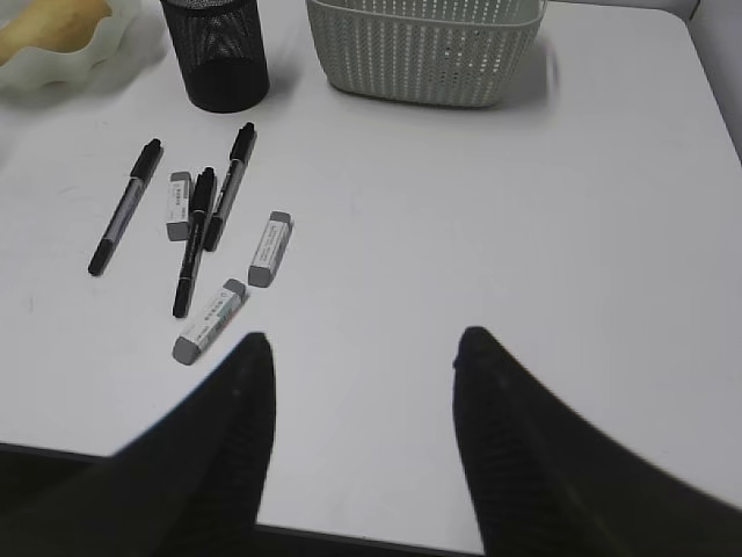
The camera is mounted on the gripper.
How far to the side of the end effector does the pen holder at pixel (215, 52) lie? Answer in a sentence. The horizontal offset in the image from the tool tip to the pen holder at pixel (215, 52) is 0.114 m left.
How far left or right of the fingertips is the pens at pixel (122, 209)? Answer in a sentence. Seen from the wrist camera, the pens at pixel (122, 209) are offset from the fingertips by 0.177 m left.
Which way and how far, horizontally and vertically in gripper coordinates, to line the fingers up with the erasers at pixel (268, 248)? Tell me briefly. Move the gripper 0.065 m left and 0.086 m down.
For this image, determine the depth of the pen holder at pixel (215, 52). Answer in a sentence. The pen holder at pixel (215, 52) is at a depth of 0.456 m.
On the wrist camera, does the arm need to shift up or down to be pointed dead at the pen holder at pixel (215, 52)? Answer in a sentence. In this camera frame, the fingers aim at the pen holder at pixel (215, 52) once they move up.
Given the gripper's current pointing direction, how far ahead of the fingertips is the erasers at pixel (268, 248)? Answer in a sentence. The approach-axis offset between the TCP and the erasers at pixel (268, 248) is 0.267 m.
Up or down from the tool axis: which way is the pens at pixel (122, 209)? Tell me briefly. Move the gripper down.
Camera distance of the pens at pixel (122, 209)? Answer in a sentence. The scene depth at the pens at pixel (122, 209) is 0.424 m.
